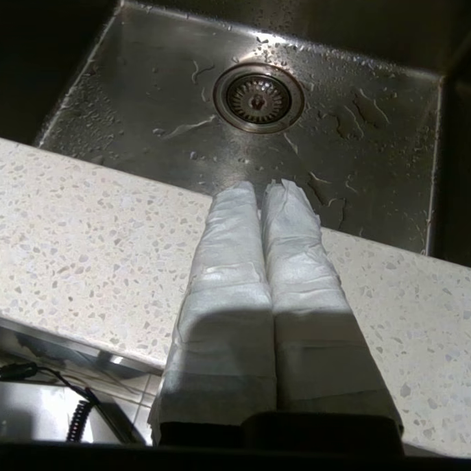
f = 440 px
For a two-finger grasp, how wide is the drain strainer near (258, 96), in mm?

118 millimeters

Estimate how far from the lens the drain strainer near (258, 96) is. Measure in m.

0.586 meters

